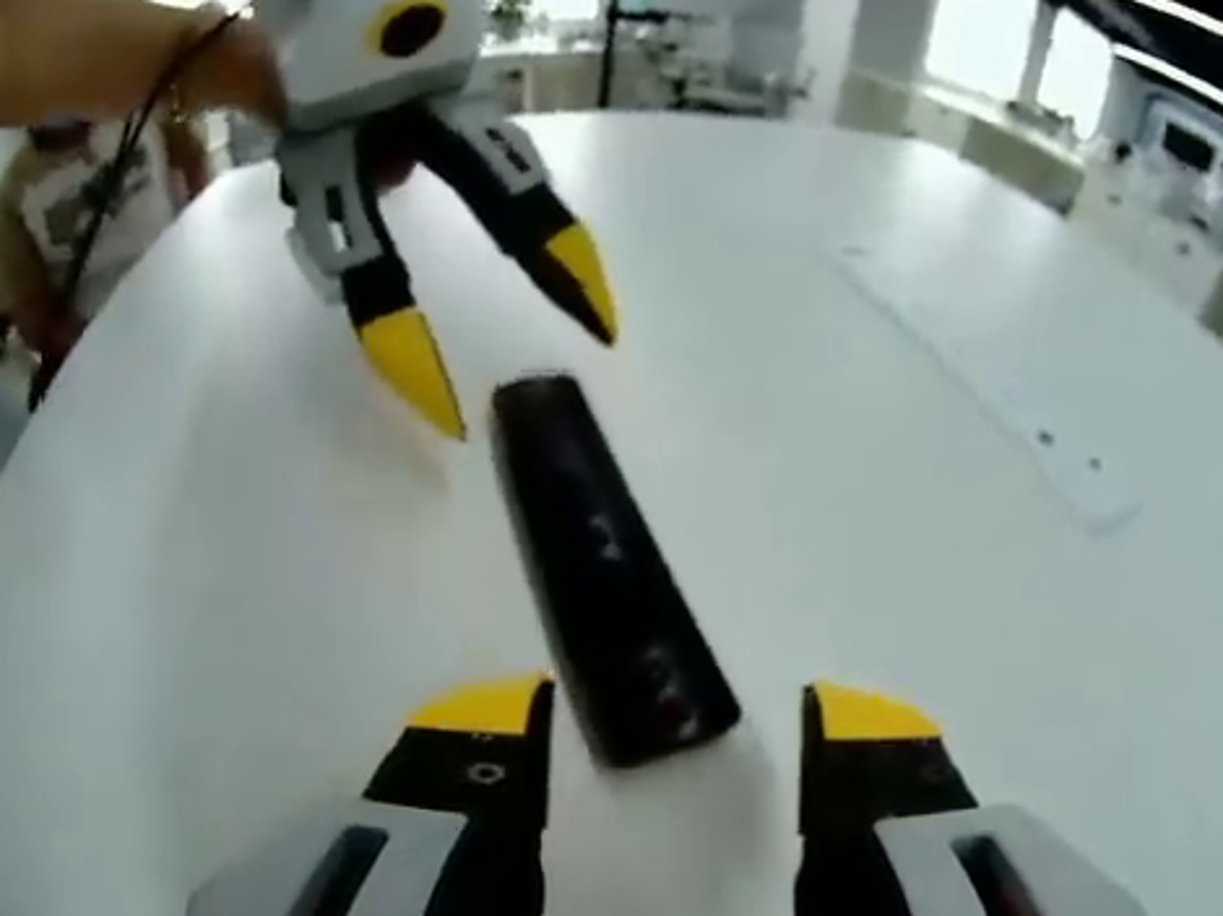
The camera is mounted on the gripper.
Q1. Tell me the width of the black remote control in the real world. I need it in centimeters. Number only.
A1. 4.0

